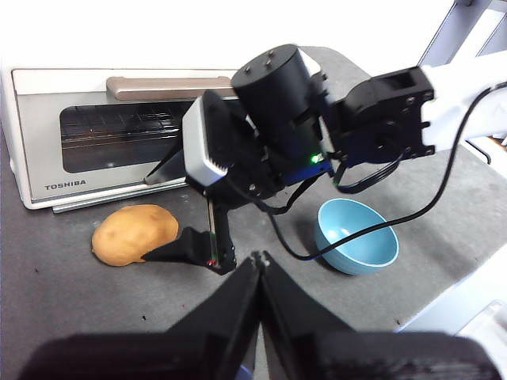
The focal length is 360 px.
**For alignment with the bowl located at (x=363, y=252), what lateral step should the arm take in centimetres? Round it. Say it as you would aloud.**
Fifteen centimetres to the right.

**The oven located at (x=40, y=103), left of the hand or right of it?**
Left.

**how much distance between gripper fingers and the potato located at (x=135, y=233)
In centimetres, please. Round it. Say it as you would aloud.**
Thirty centimetres.

**By how much should the gripper move forward to bring its tips level with the oven located at (x=40, y=103) in centimetres? Round it. Say it as you would aloud.**
Twenty-three centimetres.

**The oven located at (x=40, y=103) relative to the end effector axis, up/down, as seen from the wrist camera in centimetres? Round it. Say it as you would aloud.**
Three centimetres up.

**How far must I push the gripper forward so the fingertips line up with the bowl located at (x=363, y=252) in centimetres? Round it. Say it as you would aloud.**
Thirty-six centimetres.

